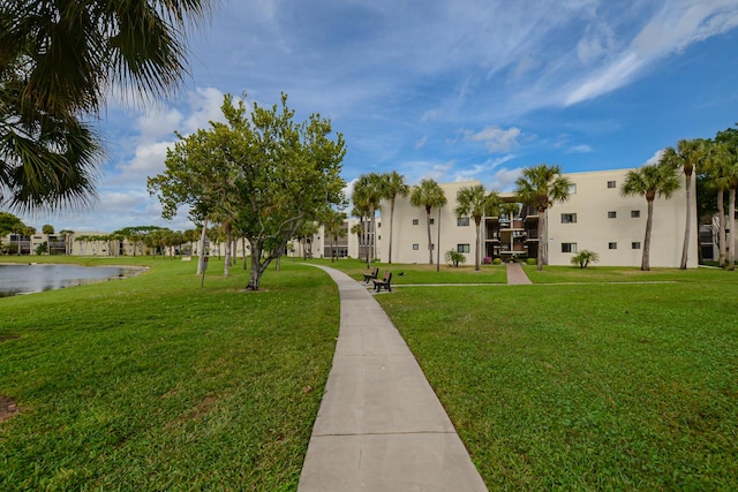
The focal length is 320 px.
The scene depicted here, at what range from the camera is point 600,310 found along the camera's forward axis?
1028 cm

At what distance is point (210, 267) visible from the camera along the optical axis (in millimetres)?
35812

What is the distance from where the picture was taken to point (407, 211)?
131ft

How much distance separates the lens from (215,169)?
45.9 ft

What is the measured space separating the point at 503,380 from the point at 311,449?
3.06m

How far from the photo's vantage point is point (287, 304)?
38.0 ft

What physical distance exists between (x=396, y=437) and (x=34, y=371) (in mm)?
5798

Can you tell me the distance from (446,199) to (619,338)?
3202 centimetres

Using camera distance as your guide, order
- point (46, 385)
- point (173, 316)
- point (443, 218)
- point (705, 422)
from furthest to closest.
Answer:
point (443, 218), point (173, 316), point (46, 385), point (705, 422)

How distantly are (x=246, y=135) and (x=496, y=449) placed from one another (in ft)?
44.2

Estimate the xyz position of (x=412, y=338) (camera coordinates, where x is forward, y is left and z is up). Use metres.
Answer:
(7.18, -0.96, -2.05)

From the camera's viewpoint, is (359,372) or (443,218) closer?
(359,372)

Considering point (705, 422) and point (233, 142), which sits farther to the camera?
point (233, 142)

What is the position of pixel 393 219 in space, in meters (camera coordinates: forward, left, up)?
(40.47, -3.10, 3.32)

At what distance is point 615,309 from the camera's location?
10.5 metres

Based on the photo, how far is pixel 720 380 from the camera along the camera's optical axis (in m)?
4.80

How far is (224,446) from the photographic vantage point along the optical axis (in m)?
3.14

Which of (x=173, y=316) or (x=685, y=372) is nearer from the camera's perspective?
(x=685, y=372)

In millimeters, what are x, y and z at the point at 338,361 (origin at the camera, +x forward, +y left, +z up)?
(5637, 533, -2010)

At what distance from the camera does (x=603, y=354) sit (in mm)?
6062

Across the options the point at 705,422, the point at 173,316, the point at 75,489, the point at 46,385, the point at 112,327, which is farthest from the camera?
the point at 173,316

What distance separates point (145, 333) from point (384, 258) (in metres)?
38.3

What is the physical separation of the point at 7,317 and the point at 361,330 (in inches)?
403
